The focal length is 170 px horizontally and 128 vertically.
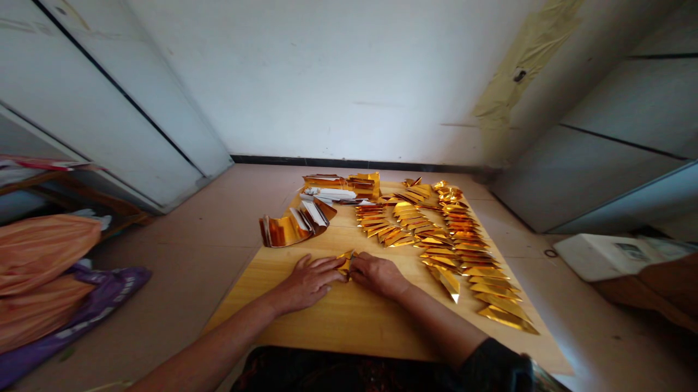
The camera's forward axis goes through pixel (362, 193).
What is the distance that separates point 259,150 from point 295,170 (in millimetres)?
467

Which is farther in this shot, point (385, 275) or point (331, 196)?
point (331, 196)

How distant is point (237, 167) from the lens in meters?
1.688

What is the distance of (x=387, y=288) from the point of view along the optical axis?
0.985 ft

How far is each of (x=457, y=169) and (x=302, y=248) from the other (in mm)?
1824

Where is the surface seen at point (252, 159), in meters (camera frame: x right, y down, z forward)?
(-1.067, -0.436, 1.663)

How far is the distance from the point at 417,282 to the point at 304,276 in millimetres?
232

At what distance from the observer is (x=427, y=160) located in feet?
5.320

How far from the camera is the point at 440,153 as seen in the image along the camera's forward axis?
157.7cm

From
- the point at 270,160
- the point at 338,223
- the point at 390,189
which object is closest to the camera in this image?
the point at 338,223

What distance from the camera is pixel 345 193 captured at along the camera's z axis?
20.39 inches

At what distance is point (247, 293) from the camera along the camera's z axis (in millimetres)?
337

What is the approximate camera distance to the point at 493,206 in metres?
1.360

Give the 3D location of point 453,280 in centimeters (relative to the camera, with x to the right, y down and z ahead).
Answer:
(19.3, 24.6, 36.6)

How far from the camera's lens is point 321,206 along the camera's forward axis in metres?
0.510

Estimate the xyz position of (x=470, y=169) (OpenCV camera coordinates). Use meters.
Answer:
(1.079, -0.328, 1.714)

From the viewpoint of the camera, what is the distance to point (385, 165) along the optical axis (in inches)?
67.94

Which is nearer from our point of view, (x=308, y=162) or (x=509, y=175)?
(x=509, y=175)

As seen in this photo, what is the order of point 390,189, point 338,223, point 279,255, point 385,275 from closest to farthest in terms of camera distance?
point 385,275 → point 279,255 → point 338,223 → point 390,189

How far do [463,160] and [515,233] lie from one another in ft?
3.008

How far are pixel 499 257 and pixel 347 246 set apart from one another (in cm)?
37.6

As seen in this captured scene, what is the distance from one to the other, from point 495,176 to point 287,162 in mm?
1927

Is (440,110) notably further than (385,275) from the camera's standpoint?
Yes
